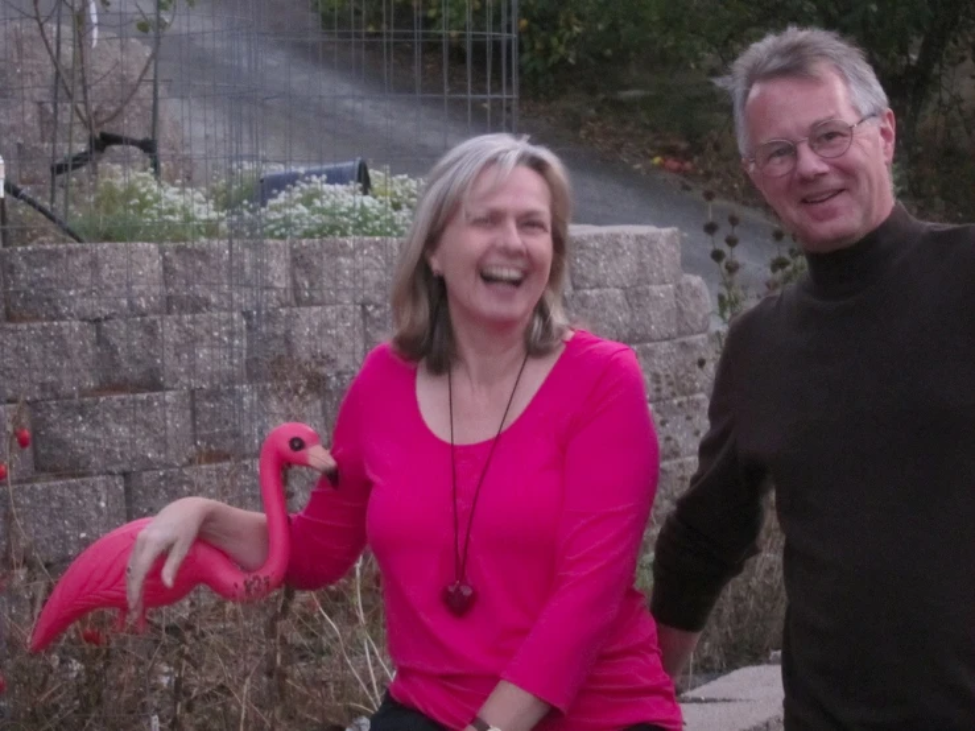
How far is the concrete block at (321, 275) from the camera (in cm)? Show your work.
Endpoints: (291, 272), (357, 272)
Actual size ≈ 26.6 cm
Size in the image = 357 − 291 = 66 px
Focal length ≈ 1820 px
Distance from the camera = focal length × actual size / size in the image = 1820 × 26.6 / 66 = 733.5 cm
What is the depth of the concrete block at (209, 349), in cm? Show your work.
Endpoints: (162, 346), (246, 346)
Actual size ≈ 31.6 cm
Size in the image = 246 − 162 = 84 px
Distance from the camera = focal length × actual size / size in the image = 1820 × 31.6 / 84 = 684.7 cm
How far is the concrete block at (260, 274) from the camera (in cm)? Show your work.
Endpoints: (261, 240), (261, 308)
Actual size ≈ 26.3 cm
Size in the image = 308 − 240 = 68 px
Distance from the camera = focal length × actual size / size in the image = 1820 × 26.3 / 68 = 703.9 cm
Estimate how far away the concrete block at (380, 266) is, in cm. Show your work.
Endpoints: (377, 237), (377, 303)
Actual size ≈ 26.9 cm
Size in the image = 303 − 237 = 66 px
Distance from the camera = focal length × actual size / size in the image = 1820 × 26.9 / 66 = 741.8 cm
